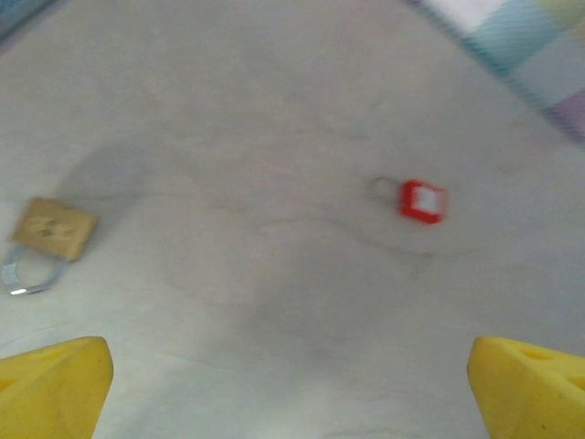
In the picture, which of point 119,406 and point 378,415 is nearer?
point 119,406

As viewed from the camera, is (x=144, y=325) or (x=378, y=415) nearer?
(x=144, y=325)

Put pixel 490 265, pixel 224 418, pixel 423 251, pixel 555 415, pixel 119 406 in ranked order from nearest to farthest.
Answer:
pixel 555 415
pixel 119 406
pixel 224 418
pixel 423 251
pixel 490 265

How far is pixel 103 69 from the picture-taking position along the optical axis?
33.4cm

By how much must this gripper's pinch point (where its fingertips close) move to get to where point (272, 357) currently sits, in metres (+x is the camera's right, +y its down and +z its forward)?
(-0.014, 0.086, 0.225)

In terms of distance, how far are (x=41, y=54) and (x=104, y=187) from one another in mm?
137

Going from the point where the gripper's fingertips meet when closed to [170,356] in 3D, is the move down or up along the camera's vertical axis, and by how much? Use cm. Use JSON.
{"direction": "down", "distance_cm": 7.6}

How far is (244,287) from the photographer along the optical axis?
32.5 centimetres

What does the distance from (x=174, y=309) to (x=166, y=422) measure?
0.09m

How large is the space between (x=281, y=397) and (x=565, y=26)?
0.57 metres

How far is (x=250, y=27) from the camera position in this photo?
1.311ft

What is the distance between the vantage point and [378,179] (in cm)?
40.2

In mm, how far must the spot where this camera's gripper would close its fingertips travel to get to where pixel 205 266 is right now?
238

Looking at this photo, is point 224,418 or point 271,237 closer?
point 224,418

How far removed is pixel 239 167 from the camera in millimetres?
353

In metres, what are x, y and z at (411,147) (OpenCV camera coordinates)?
(0.150, -0.088, 0.431)

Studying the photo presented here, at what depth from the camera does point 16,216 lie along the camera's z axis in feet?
0.93

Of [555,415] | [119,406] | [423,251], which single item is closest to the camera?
[555,415]

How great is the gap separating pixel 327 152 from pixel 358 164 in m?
0.04

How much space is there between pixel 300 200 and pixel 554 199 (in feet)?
1.23

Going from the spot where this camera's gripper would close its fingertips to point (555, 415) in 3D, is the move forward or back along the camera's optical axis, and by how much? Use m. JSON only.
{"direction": "back", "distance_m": 0.027}

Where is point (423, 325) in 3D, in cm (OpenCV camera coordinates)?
(14.3, 10.9, 37.5)

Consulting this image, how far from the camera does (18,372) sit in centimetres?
7.1

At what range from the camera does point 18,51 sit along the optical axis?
0.31 metres

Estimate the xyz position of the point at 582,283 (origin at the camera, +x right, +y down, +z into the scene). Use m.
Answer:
(0.388, 0.083, 0.466)

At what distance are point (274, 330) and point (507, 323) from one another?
280 millimetres

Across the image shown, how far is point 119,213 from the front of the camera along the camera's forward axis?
12.10 inches
